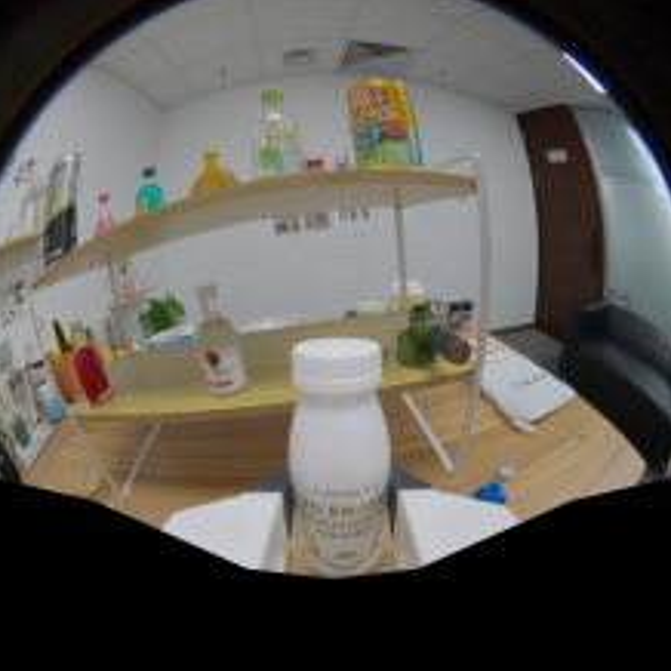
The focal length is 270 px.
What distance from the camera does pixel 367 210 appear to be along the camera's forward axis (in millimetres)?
1885

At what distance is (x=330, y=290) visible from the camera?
81.28 inches

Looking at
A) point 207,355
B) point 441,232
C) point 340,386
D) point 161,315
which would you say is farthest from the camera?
point 441,232

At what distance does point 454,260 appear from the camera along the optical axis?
2.106m

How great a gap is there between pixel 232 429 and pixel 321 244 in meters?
1.735

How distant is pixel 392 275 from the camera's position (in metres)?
2.085

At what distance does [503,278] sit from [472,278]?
40.7cm

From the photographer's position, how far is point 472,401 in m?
0.236

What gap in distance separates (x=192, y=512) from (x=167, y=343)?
60.5 cm

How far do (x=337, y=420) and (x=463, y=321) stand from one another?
72.3 centimetres

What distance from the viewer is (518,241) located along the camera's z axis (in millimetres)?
2121

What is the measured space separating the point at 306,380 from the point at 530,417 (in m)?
0.406

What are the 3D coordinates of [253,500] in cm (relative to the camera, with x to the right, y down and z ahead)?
(-3.1, 6.2, 8.4)

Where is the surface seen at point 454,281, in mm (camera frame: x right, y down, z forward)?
(1041, -474, 2175)

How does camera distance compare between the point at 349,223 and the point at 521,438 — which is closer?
the point at 521,438

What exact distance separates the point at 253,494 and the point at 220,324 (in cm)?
15.3

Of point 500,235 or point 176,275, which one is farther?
point 500,235

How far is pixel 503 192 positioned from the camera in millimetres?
1931

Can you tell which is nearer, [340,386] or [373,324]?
[340,386]

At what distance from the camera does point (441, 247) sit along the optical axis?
2.057 m

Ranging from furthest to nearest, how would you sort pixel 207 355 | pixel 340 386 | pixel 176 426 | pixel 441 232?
1. pixel 441 232
2. pixel 176 426
3. pixel 207 355
4. pixel 340 386

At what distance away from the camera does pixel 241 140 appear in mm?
1555

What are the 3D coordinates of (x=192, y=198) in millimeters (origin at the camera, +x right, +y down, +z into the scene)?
(-98, -95, 148)
